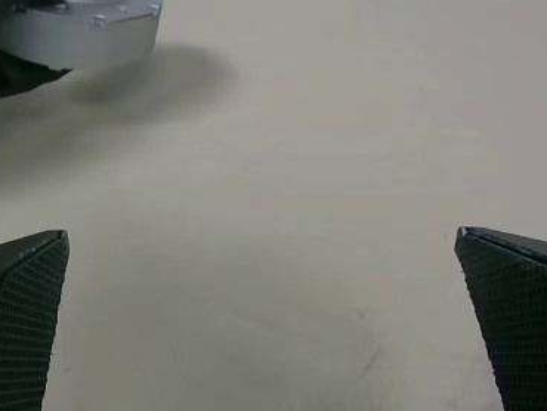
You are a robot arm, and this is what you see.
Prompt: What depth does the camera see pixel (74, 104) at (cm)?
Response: Maybe 31.2 cm.

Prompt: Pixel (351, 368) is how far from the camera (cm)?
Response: It's about 18.2 cm away.

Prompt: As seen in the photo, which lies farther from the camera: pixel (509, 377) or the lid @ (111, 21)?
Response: The farther one is the lid @ (111, 21).

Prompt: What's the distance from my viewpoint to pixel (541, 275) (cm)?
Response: Looks like 8.4 cm.

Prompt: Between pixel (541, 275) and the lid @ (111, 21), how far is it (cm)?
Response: That's roughly 21.1 cm.

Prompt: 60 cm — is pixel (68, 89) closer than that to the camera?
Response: Yes.

